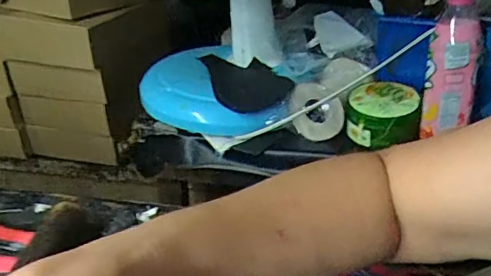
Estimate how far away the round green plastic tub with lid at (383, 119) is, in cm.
68.4
